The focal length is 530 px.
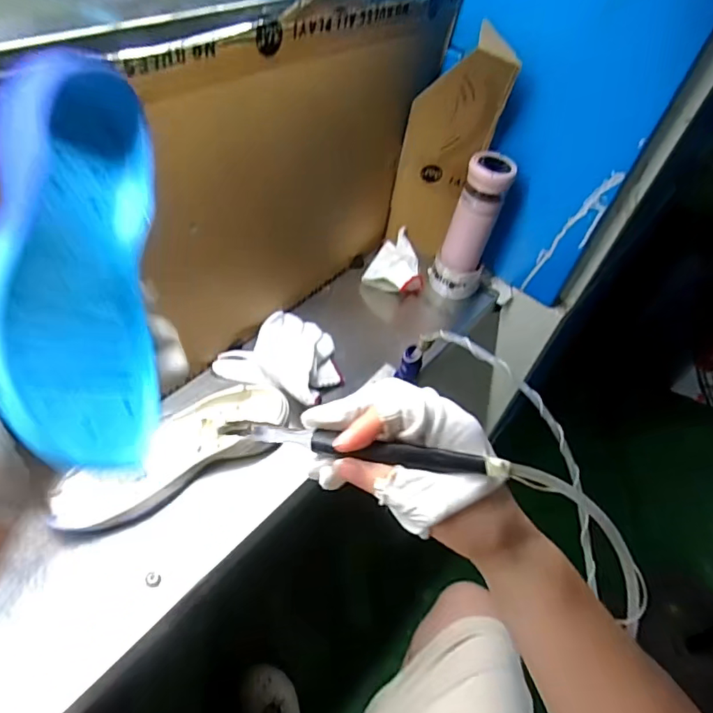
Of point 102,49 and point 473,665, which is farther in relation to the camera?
point 473,665

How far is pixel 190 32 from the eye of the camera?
0.461 metres

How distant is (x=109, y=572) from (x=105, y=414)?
352 millimetres

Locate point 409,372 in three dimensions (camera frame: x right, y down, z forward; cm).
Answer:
(6.4, 2.0, 63.1)

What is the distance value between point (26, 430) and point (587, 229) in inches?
31.21

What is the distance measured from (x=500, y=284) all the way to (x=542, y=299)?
0.258 ft

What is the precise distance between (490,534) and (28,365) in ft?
0.833

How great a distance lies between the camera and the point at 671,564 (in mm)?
1740

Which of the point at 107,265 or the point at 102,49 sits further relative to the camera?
the point at 102,49

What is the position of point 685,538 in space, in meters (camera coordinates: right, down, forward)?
(1.044, 0.580, 1.665)

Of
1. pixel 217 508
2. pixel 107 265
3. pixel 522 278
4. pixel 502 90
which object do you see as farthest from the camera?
pixel 522 278

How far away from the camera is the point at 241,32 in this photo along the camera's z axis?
1.614ft

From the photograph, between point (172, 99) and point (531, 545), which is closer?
point (531, 545)

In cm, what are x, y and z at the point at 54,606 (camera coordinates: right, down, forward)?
(-30.2, 25.1, 52.2)

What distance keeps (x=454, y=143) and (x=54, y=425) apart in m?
0.730

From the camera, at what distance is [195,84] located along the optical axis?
487 mm

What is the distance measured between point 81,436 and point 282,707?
103.4 centimetres

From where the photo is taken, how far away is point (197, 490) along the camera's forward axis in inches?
24.29

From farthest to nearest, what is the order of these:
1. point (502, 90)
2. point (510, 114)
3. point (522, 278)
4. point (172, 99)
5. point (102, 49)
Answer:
point (522, 278), point (510, 114), point (502, 90), point (172, 99), point (102, 49)

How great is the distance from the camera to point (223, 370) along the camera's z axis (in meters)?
0.729

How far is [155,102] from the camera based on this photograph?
1.531 feet

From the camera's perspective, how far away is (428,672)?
0.601 meters

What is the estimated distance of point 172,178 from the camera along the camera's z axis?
20.40 inches
